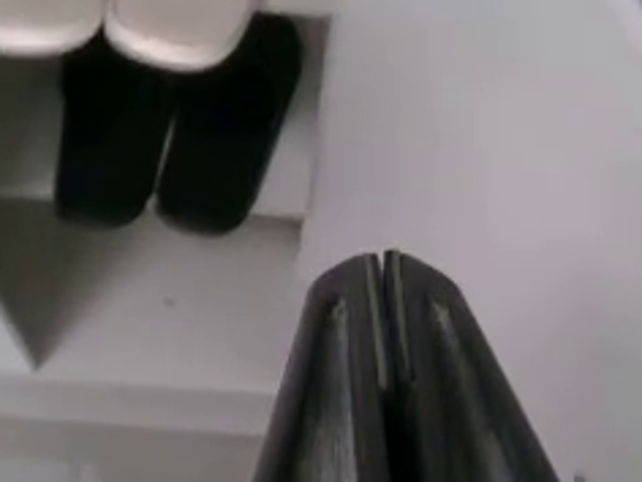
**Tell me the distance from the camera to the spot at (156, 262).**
96.8cm.

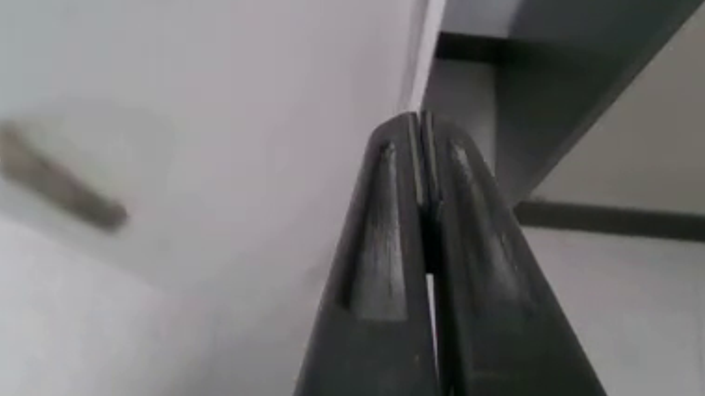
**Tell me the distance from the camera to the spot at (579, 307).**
98.1cm.

